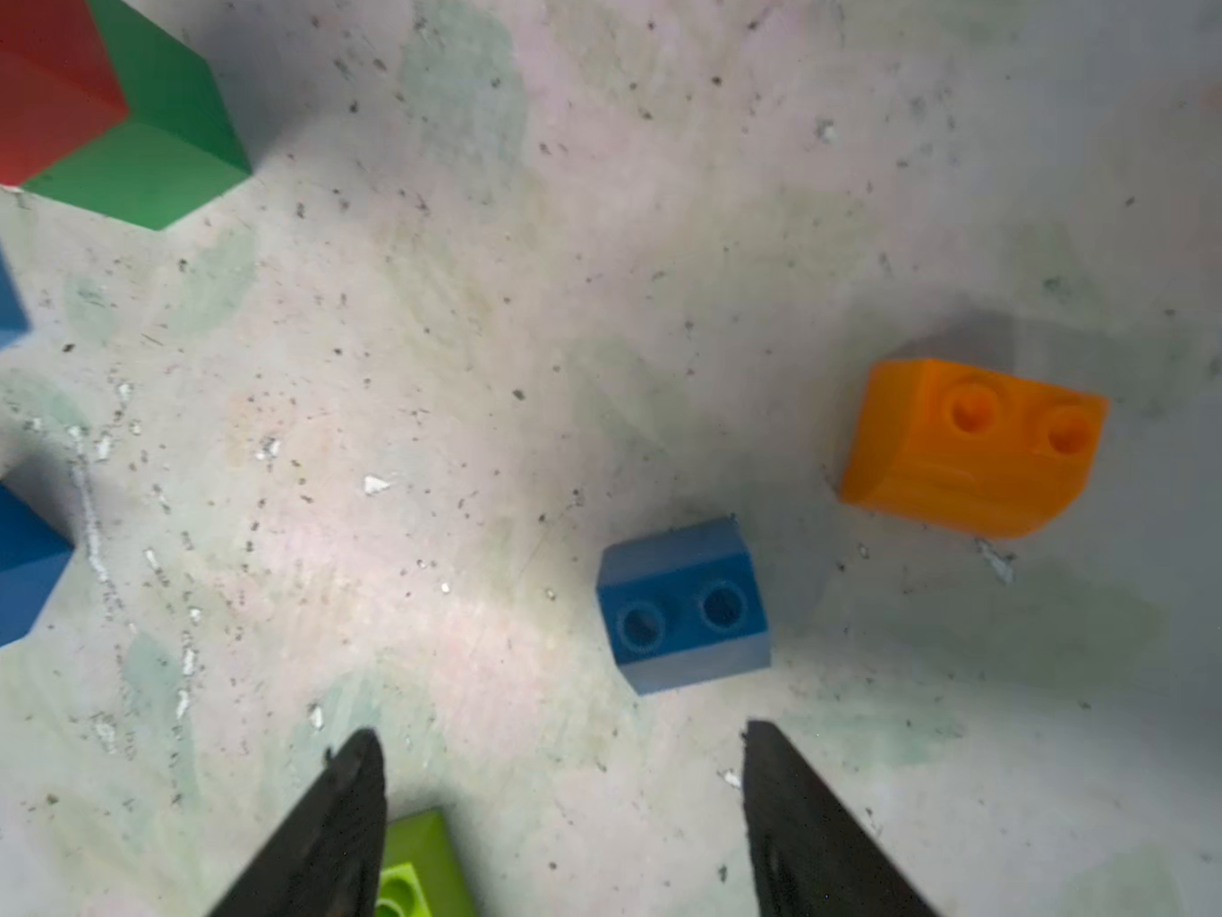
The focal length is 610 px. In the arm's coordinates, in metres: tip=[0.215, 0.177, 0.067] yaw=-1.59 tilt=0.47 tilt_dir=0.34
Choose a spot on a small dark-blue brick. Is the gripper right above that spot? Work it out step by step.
Small dark-blue brick: at (685, 607)
Where the gripper would land: (592, 617)
Gap right in the picture ≈ 0.022 m
Gap up in the picture ≈ 0.013 m
Picture right, in the arm's axes = (cos(yaw), sin(yaw)) = (cos(-1.59), sin(-1.59)) = (-0.019, -1.000)
Picture up, in the arm's axes = (-sin(yaw), cos(yaw)) = (1.000, -0.019)
Move = gap right × picture right + gap up × picture up = 0.022 × (-0.019, -1.000) + 0.013 × (1.000, -0.019) = (0.013, -0.022) m
Goal = tip + move = (0.215, 0.177) + (0.013, -0.022) = (0.228, 0.155) m
Distance to move = √(0.013² + (-0.022)²) = 0.026 m
Lined up (within 0.02 m)? 0.026 ≥ 0.02, so no
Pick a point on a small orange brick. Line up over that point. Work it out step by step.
Small orange brick: at (972, 447)
Where the gripper would land: (592, 617)
Gap right in the picture ≈ 0.072 m
Gap up in the picture ≈ 0.044 m
Picture right, in the arm's axes = (cos(yaw), sin(yaw)) = (cos(-1.59), sin(-1.59)) = (-0.019, -1.000)
Picture up, in the arm's axes = (-sin(yaw), cos(yaw)) = (1.000, -0.019)
Move = gap right × picture right + gap up × picture up = 0.072 × (-0.019, -1.000) + 0.044 × (1.000, -0.019) = (0.043, -0.073) m
Goal = tip + move = (0.215, 0.177) + (0.043, -0.073) = (0.258, 0.104) m
Distance to move = √(0.043² + (-0.073)²) = 0.085 m
Already lined up (within 0.02 m)? 0.085 ≥ 0.02, so no
